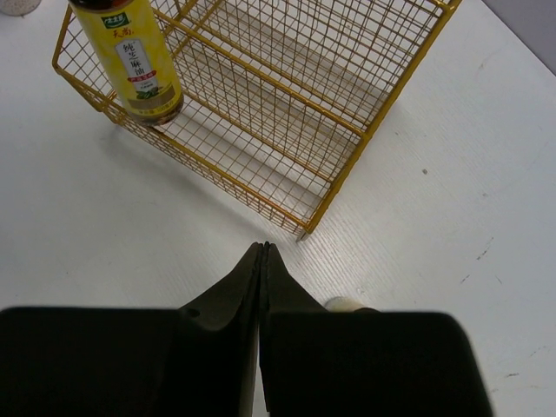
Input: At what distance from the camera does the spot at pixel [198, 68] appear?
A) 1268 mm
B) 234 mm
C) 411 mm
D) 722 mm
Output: C) 411 mm
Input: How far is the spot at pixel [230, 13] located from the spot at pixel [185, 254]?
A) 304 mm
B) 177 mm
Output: A) 304 mm
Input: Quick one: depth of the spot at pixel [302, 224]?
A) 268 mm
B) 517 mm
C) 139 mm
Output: A) 268 mm
